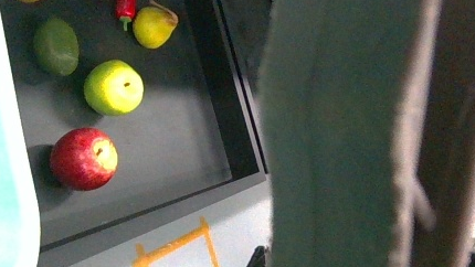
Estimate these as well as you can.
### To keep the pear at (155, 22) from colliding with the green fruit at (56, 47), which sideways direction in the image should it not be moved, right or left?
Left

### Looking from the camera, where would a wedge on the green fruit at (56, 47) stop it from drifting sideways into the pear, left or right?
Right

